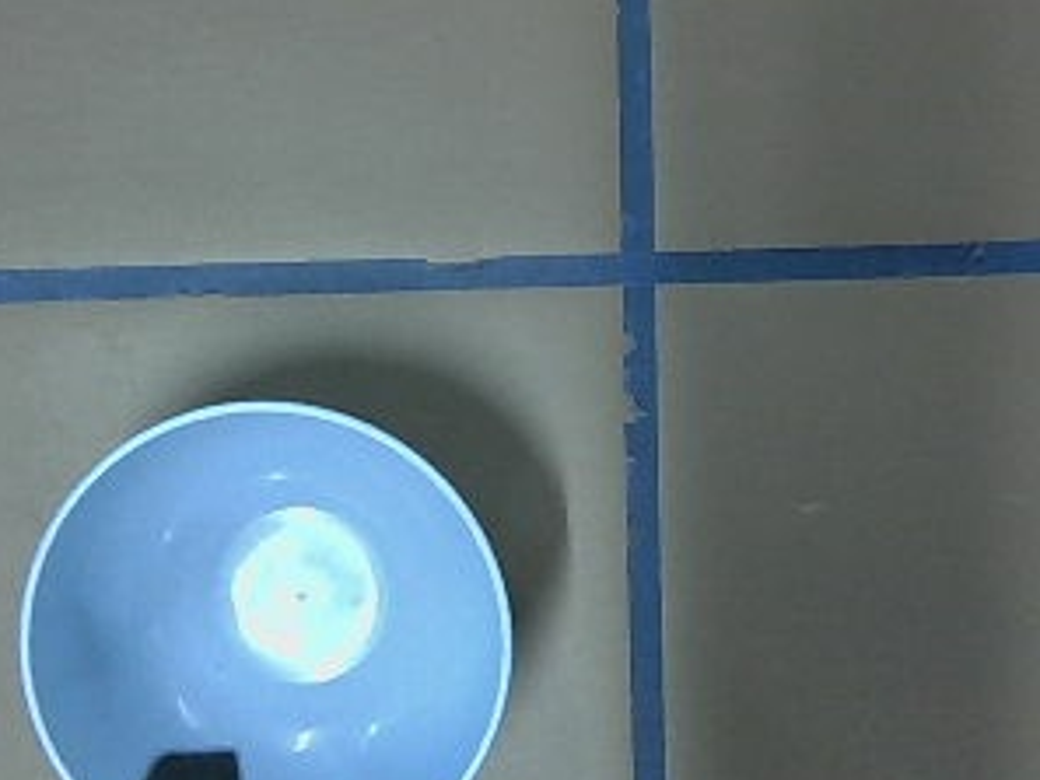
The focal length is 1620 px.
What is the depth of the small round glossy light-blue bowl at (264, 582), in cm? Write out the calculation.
Actual span ≈ 13.7 cm
Edges: (38, 547), (494, 727)
Span in pixels = sqrt((494 - 38)^2 + (727 - 547)^2) = 490 px
Distance = focal length * actual span / span in pixels = 1620 * 13.7 / 490 = 45.3 cm
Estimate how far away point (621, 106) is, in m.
0.485
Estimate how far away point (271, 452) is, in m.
0.472
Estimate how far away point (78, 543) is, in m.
0.459
